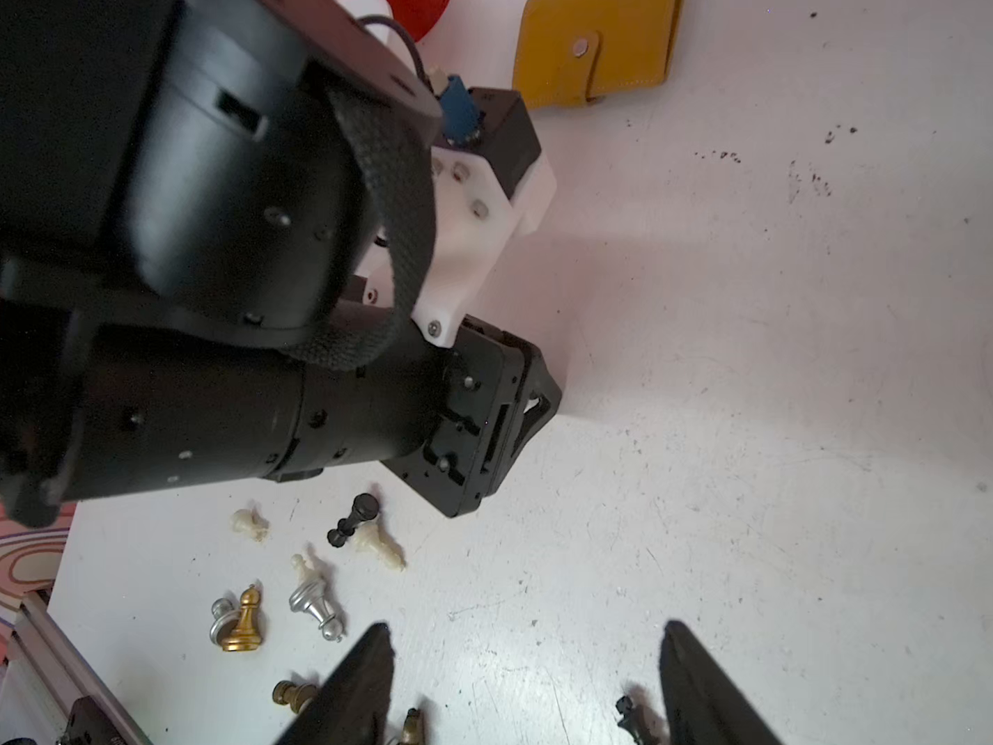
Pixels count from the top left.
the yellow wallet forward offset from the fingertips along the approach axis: 28.8 centimeters
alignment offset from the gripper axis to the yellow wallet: 4.2 centimeters to the right and 14.0 centimeters up
